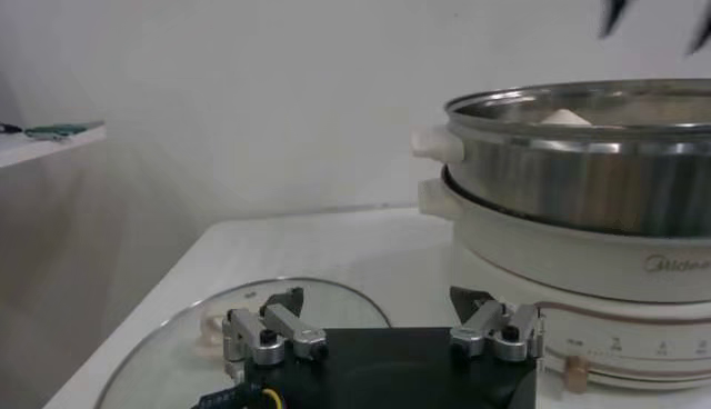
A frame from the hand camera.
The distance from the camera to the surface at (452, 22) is 0.582 metres.
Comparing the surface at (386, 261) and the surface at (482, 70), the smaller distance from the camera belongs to the surface at (386, 261).
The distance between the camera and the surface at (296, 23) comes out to 0.587 metres.
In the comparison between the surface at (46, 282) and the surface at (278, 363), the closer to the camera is the surface at (278, 363).
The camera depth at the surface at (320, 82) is 0.622 metres.
